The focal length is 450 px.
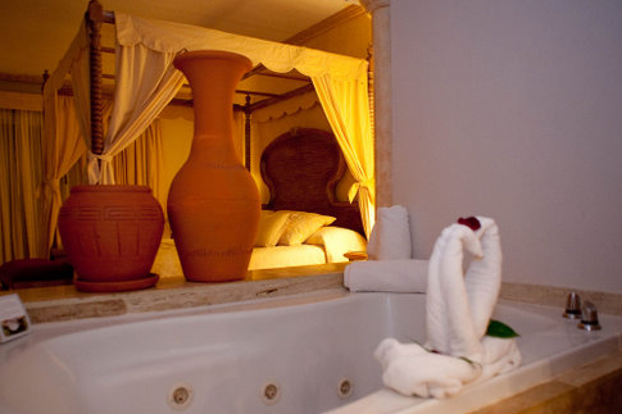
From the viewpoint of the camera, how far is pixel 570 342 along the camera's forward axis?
3.53 ft

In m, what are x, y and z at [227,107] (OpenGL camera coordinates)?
(-0.34, 0.40, -1.85)

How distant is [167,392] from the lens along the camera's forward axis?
1.22m

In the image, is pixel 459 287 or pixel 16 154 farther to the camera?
pixel 16 154

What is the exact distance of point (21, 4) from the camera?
429 centimetres

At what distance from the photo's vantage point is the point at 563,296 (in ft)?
5.08

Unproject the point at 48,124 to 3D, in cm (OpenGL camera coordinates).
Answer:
(-280, 86, -483)

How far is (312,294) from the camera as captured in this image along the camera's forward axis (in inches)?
71.6

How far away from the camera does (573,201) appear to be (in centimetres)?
154

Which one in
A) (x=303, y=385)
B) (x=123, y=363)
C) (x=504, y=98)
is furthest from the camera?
(x=504, y=98)

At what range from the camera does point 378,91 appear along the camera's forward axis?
91.8 inches

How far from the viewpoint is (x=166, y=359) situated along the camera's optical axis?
1.26 m

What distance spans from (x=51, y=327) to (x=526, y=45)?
183 centimetres

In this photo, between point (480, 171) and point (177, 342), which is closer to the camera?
point (177, 342)

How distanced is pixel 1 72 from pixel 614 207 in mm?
7388

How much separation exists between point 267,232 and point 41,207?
10.5 feet

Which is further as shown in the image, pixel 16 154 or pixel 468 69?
pixel 16 154

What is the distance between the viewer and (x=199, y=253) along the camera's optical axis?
1.73m

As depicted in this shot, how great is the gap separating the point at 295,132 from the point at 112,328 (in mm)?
4062

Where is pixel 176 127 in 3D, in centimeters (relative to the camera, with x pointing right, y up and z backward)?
(-210, 122, -711)

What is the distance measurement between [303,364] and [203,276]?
0.54 meters

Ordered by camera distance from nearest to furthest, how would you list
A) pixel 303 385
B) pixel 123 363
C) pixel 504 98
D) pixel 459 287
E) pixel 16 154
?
pixel 459 287, pixel 123 363, pixel 303 385, pixel 504 98, pixel 16 154

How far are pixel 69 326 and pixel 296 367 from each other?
2.31ft
